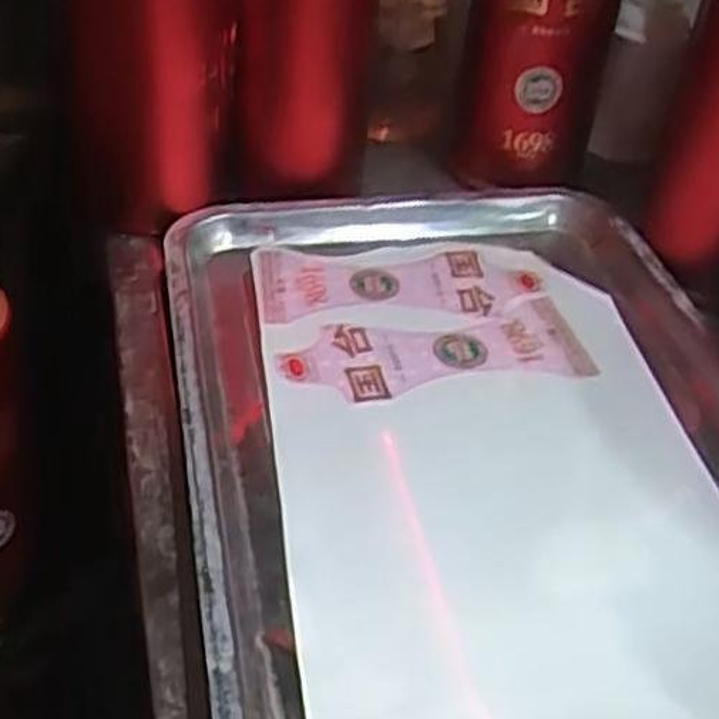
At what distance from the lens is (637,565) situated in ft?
1.270

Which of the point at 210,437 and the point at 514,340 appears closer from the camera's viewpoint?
the point at 210,437

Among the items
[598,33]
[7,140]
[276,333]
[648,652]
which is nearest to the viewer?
[648,652]

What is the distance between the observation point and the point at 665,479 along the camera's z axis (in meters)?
0.422

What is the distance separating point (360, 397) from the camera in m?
0.460

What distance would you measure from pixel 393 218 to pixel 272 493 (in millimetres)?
212

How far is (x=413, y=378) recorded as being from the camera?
1.542 feet

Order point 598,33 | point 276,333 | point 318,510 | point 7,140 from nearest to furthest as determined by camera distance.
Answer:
point 318,510
point 276,333
point 598,33
point 7,140

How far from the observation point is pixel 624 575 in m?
0.384

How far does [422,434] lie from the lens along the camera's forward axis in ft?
1.462

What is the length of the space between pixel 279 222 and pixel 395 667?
0.902ft

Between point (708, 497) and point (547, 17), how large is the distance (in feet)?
0.905

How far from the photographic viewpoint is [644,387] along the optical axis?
46.6cm

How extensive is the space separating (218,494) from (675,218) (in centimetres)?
30.1

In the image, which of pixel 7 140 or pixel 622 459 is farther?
pixel 7 140

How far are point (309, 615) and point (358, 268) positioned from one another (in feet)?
0.743

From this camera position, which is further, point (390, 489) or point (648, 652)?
point (390, 489)

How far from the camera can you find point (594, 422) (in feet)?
1.470

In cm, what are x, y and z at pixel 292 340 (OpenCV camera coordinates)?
(-3.3, -0.9, 48.4)

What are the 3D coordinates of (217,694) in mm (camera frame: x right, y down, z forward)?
(-46, 107, 316)

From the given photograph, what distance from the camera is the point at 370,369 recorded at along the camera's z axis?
473 mm

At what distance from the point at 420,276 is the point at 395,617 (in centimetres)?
22.1

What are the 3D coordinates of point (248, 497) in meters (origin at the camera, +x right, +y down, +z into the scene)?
(-0.046, 0.057, 0.404)
